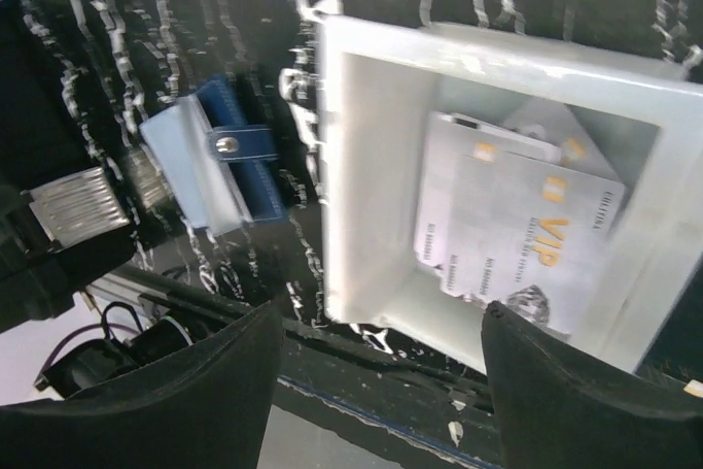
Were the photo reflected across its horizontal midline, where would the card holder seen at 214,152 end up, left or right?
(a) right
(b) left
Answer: b
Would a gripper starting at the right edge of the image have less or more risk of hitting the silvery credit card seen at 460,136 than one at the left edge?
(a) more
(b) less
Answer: a
